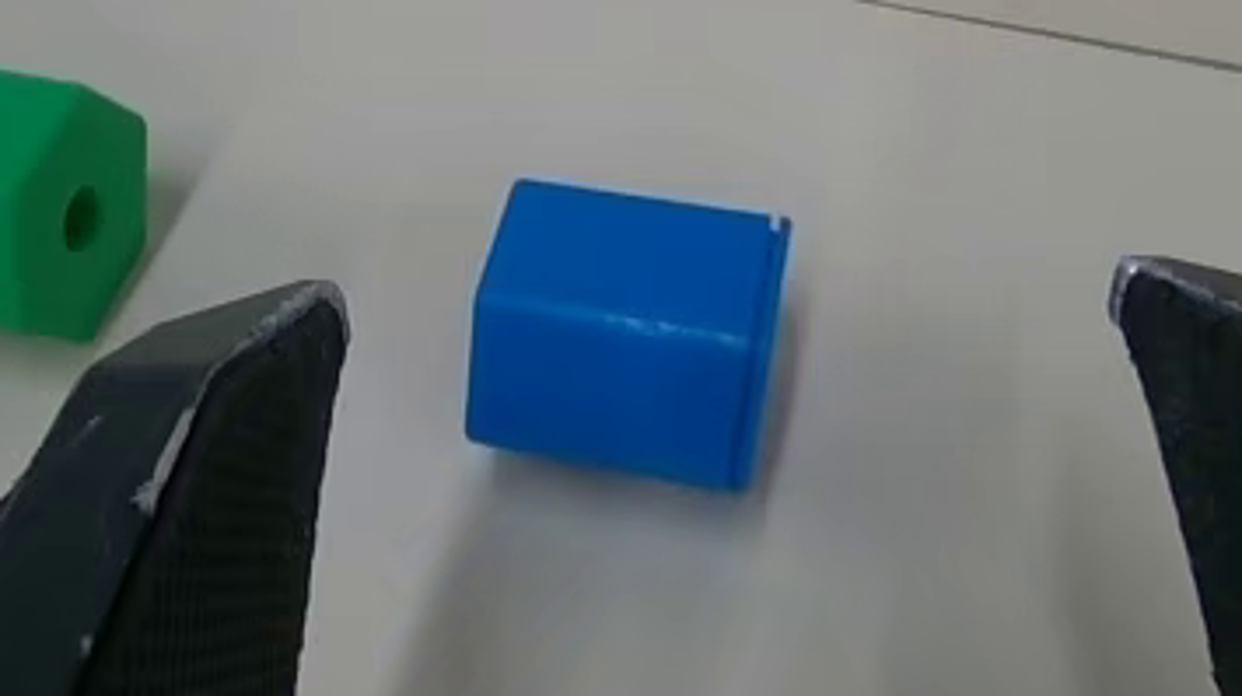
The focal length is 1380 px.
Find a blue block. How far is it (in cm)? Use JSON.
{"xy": [634, 334], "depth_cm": 13.2}
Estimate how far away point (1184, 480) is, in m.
0.094
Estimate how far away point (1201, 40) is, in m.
0.197
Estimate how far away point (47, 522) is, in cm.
6.6
